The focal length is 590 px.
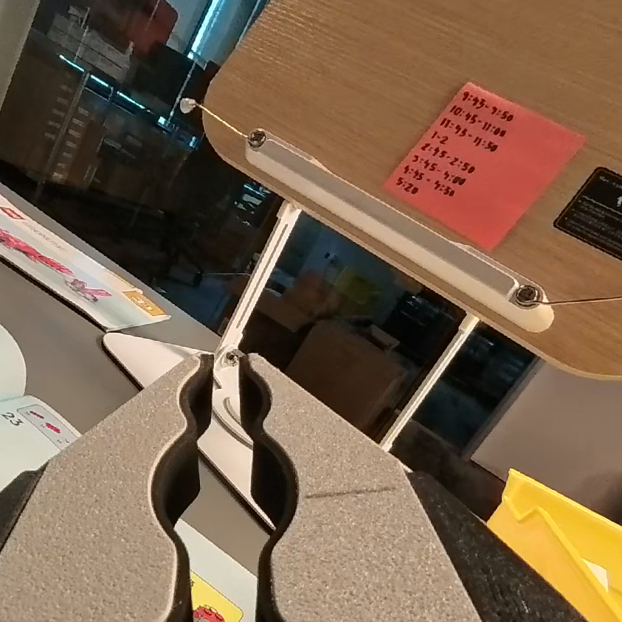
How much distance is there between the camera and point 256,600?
9.22 inches

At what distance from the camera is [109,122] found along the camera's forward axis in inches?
160.39

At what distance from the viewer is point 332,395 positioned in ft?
9.460

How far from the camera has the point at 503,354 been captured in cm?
413.8

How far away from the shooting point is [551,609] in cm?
7.2

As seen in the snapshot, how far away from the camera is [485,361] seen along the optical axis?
420.9 centimetres

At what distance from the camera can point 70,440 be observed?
263 mm

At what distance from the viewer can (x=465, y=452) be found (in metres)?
3.917

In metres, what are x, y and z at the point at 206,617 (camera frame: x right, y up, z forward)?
(-0.040, -0.119, 0.209)

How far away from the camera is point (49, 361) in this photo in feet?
1.090
